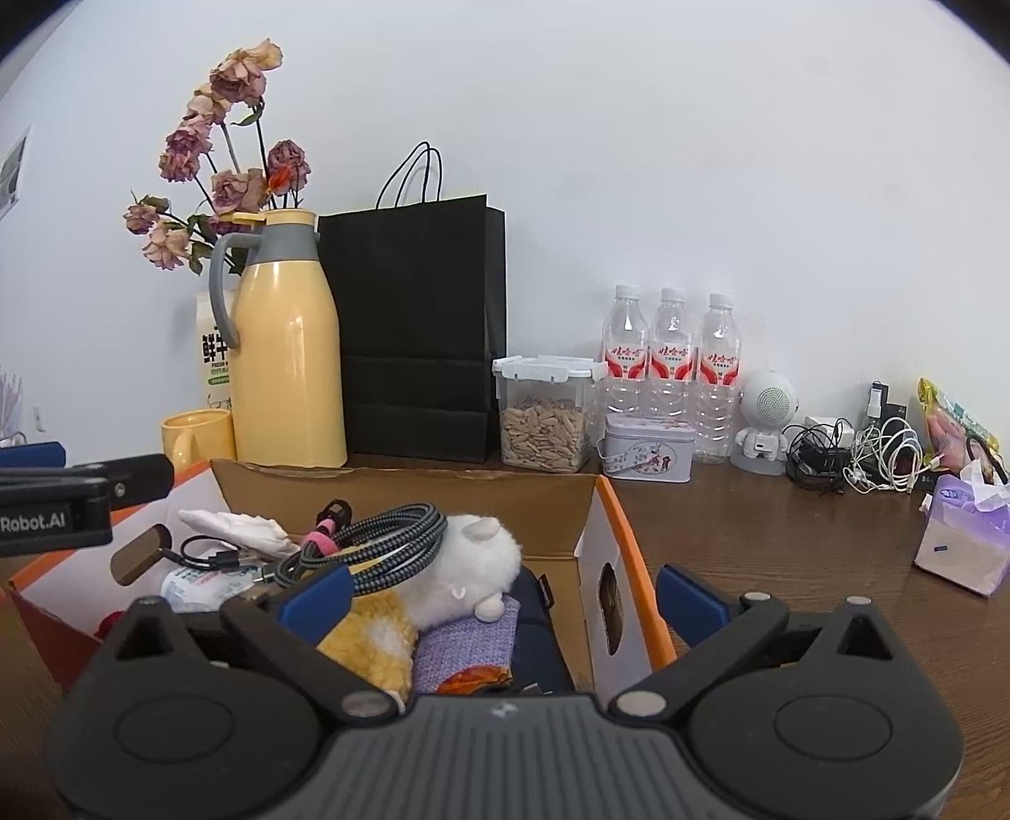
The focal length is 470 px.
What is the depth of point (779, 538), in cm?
38.3
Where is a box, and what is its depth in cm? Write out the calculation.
Pixel: (545, 394)
Edge pixels: (499, 410), (594, 416)
Apparent span = sqrt((594 - 499)^2 + (416 - 410)^2) = 95 px
Physical span: about 11.0 cm
Depth = focal length * physical span / apparent span = 470 * 11.0 / 95 = 54.4 cm
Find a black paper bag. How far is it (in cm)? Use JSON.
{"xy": [415, 277], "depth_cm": 54.2}
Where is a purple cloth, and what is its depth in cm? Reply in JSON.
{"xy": [461, 644], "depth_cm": 20.8}
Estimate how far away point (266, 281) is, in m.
0.438
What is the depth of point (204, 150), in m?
0.420
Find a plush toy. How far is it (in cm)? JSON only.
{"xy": [475, 568], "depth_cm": 21.5}
